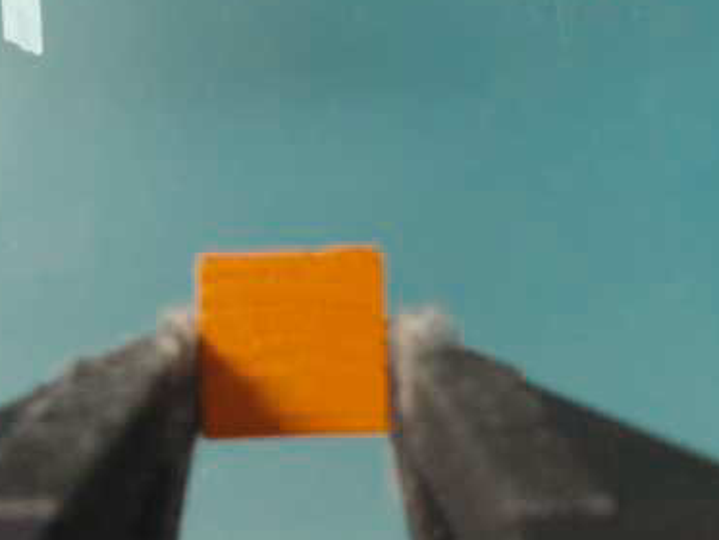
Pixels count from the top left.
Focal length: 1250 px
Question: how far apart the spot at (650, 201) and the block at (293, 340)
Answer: 241 mm

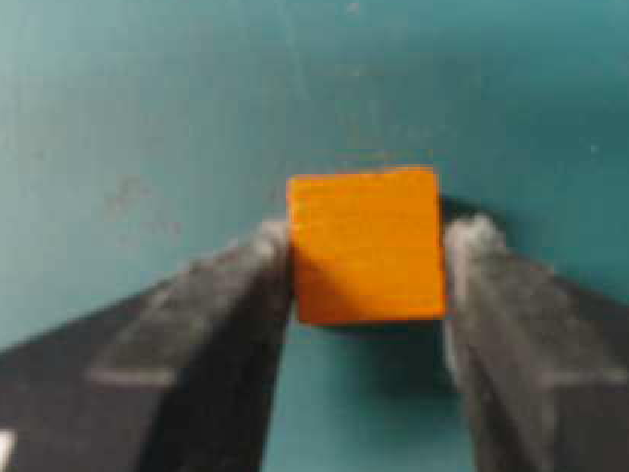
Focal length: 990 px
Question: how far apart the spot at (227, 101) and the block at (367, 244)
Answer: 48 mm

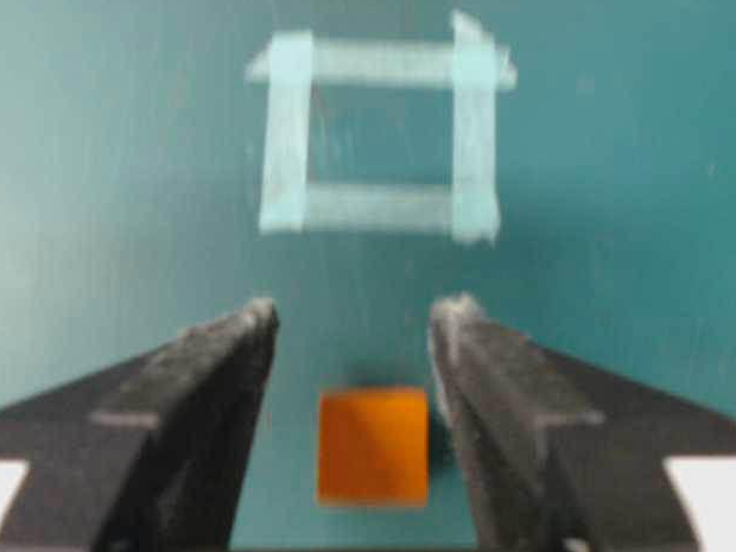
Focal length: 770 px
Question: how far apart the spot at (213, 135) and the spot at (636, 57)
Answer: 125 mm

